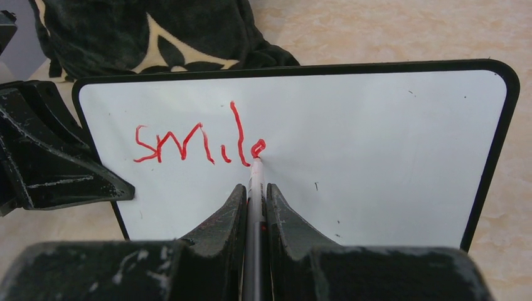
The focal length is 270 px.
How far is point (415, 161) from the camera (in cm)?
17.4
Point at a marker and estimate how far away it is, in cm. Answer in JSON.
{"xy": [257, 280], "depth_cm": 8.4}
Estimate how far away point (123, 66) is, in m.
0.395
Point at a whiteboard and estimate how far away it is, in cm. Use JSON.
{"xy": [377, 137], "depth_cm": 17.2}
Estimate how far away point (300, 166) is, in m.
0.195
